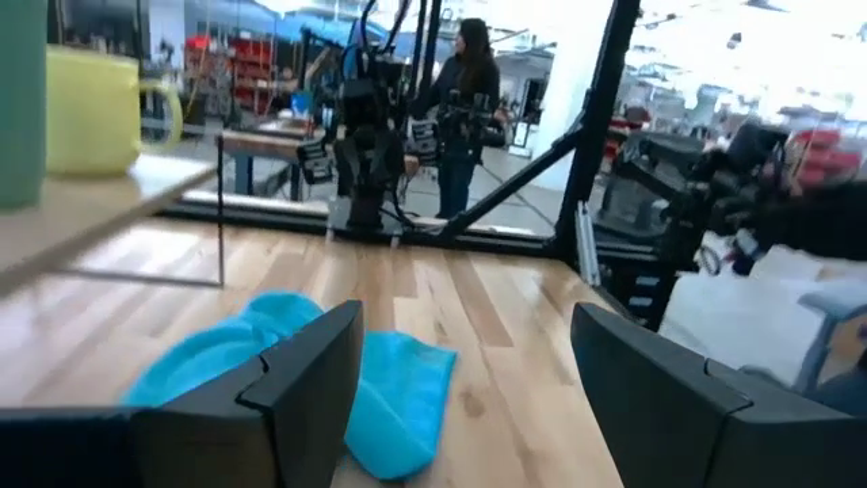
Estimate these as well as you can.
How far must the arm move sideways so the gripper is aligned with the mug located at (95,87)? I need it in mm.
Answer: Left 269 mm.
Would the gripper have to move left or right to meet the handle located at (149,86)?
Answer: Left.
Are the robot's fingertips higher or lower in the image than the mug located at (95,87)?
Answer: Lower.
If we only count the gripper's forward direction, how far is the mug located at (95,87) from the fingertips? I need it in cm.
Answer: 25.2 cm.
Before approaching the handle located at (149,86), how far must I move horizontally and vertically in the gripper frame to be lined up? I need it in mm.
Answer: Left 253 mm, up 58 mm.
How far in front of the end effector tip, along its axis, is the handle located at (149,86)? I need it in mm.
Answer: 292 mm.
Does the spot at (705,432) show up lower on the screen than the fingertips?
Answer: Yes.
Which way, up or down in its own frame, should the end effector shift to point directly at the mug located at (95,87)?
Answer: Up.
